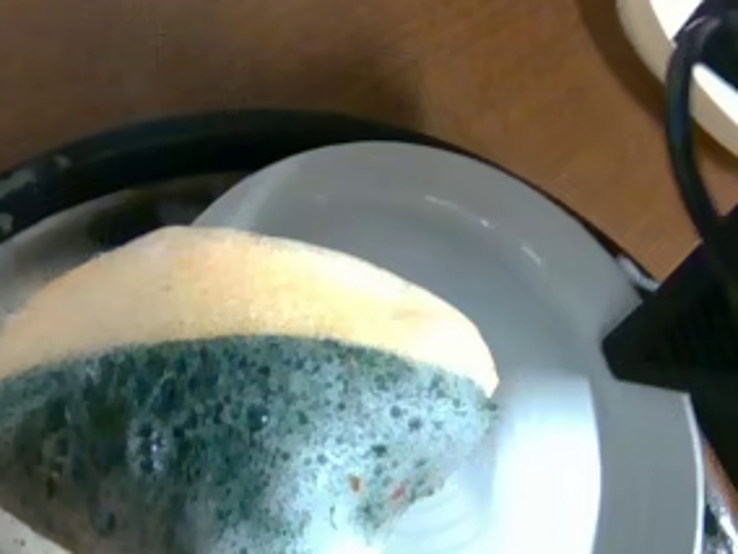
Say how far the soapy yellow-green sponge at x=227, y=425 is from the spot at pixel x=159, y=485. Answer in inches. approx. 0.3 inches
Does the gap between the lens and the spot at pixel x=617, y=29 exceed 8 inches? yes
Based on this photo, what's the distance between the spot at pixel x=198, y=204 and the spot at pixel x=97, y=544 in inches? approx. 7.8 inches
Give the depth of the soapy yellow-green sponge at x=227, y=425 relative to the camera. Answer in inches. approx. 3.1 inches
Calculate the distance from the spot at pixel x=118, y=482 to the spot at pixel x=385, y=175. Answer in inches. approx. 8.0 inches
I want to know how far the spot at pixel x=505, y=401 is from the camera. Answer in inches. approx. 11.7 inches
hey which is further back, the spot at pixel x=198, y=204 or the spot at pixel x=97, y=544 the spot at pixel x=198, y=204
